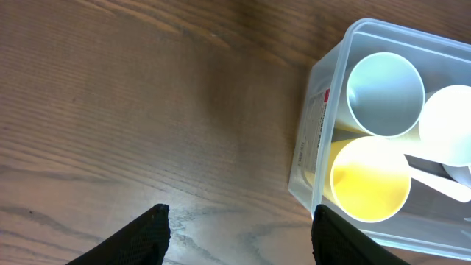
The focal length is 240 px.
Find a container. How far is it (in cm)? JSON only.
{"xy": [429, 227], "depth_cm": 30.9}
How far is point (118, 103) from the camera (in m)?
0.268
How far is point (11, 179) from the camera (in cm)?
25.3
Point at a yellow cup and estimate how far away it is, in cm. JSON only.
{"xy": [366, 186], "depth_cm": 24.5}
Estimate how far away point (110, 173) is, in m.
0.266
